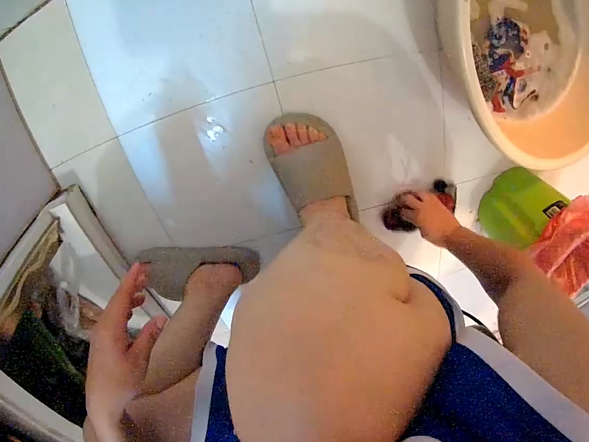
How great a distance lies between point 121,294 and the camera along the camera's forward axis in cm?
30.2

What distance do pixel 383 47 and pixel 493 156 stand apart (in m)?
0.372

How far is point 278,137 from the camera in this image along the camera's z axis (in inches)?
20.50

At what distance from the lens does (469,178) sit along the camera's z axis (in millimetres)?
644

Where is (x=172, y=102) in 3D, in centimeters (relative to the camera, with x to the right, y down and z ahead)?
(-21.2, -20.4, 50.0)

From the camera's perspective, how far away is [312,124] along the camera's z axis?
1.701 ft

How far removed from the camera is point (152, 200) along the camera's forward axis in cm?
60.0

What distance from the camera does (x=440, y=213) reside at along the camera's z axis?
1.857ft

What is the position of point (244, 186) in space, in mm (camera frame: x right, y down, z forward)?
(-95, -65, 599)

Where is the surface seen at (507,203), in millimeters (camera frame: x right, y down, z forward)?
(483, -37, 612)

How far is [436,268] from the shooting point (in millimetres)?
815

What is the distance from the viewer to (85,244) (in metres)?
0.532

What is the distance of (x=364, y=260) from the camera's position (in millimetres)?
226

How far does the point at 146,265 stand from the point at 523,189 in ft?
2.836
